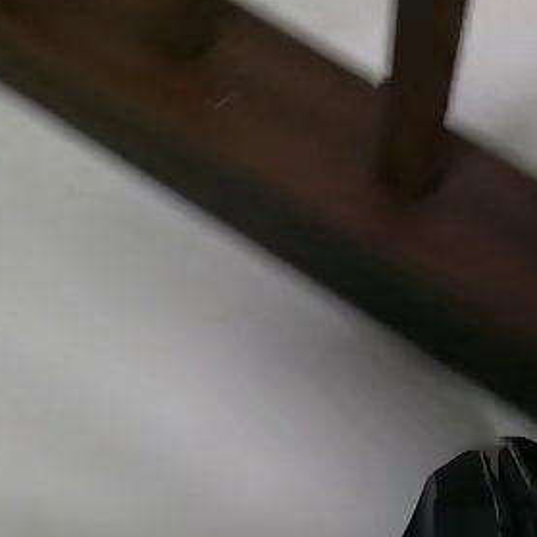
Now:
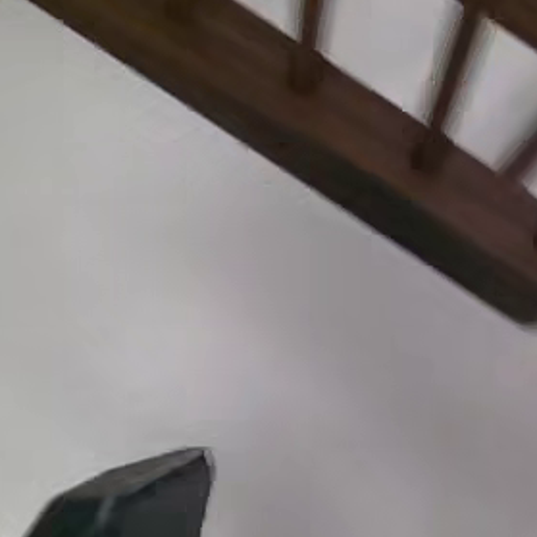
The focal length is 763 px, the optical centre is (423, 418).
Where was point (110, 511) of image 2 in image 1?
on the gripper
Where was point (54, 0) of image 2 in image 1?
out of view
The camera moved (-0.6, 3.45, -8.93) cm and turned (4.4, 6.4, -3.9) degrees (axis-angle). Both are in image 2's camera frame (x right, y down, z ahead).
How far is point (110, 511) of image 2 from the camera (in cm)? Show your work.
Match in image 1: it moves with the camera, so can't triangulate
Estimated depth ≈ 7.0 cm
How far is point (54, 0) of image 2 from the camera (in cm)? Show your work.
Match in image 1: out of view, so can't triangulate
Estimated depth ≈ 20.4 cm
